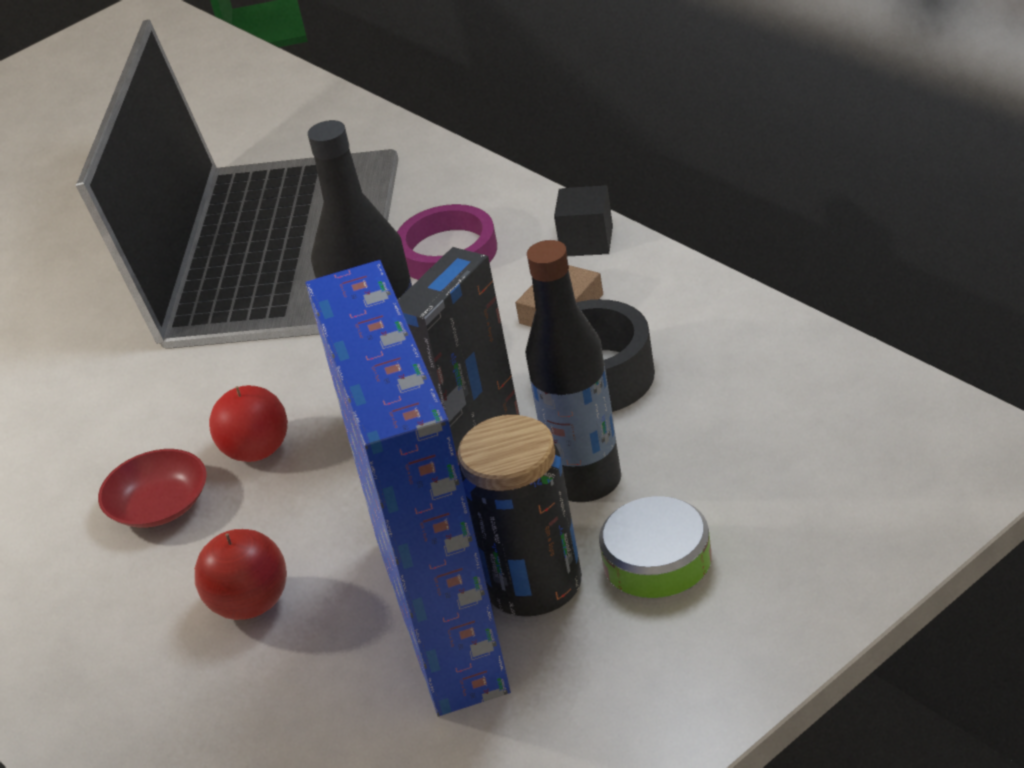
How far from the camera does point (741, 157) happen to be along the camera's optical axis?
2.003 metres

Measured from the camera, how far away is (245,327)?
177.3 cm

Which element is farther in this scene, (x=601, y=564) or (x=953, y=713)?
(x=953, y=713)

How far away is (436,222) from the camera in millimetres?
1860

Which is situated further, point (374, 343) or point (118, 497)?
point (118, 497)

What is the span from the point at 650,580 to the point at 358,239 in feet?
1.169

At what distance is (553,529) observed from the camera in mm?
1391

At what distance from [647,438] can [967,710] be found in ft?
2.776

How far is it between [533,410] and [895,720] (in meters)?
0.880

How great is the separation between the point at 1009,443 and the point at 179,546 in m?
0.685

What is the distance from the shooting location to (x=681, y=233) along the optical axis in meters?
2.164

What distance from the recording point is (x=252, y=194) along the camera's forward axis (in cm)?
195.3

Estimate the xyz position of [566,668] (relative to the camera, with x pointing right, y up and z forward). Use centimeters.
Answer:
(4.1, -21.1, 139.5)

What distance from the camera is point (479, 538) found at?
1.402 meters

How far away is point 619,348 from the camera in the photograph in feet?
5.489

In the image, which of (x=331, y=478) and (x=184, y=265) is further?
(x=184, y=265)

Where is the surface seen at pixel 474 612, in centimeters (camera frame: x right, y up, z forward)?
(-2.6, -16.1, 132.5)
